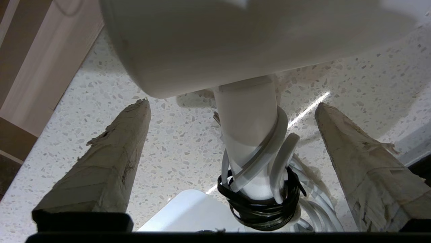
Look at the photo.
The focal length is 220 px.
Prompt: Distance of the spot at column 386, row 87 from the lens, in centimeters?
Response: 18.9

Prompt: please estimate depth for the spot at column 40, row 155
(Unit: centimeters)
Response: 20.8

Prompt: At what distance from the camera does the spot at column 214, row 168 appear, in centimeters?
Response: 22.6

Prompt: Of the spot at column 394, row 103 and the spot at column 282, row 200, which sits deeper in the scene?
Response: spot at column 394, row 103

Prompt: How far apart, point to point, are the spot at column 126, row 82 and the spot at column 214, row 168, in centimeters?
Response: 11.7

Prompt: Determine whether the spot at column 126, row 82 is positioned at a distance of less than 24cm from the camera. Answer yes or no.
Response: yes

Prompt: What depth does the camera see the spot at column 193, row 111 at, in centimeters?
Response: 19.2

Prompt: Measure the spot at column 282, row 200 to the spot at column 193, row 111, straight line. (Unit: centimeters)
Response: 10.1

